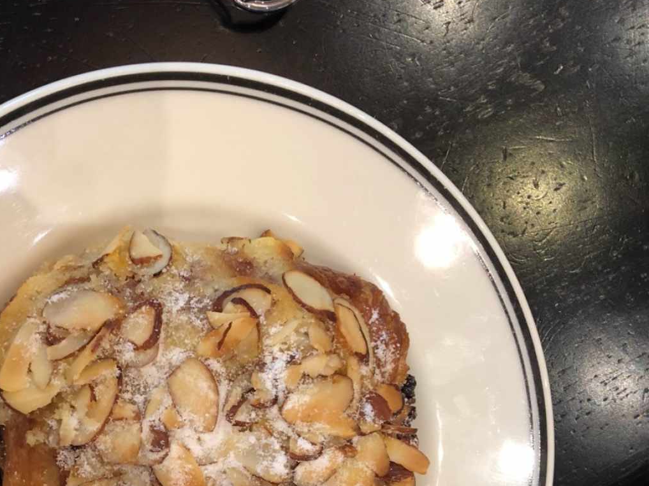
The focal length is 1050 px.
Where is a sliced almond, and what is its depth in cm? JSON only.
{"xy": [81, 309], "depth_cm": 28.9}
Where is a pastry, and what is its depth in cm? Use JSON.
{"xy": [190, 430], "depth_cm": 28.8}
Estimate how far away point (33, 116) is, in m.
0.309
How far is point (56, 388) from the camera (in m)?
0.286
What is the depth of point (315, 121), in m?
0.327
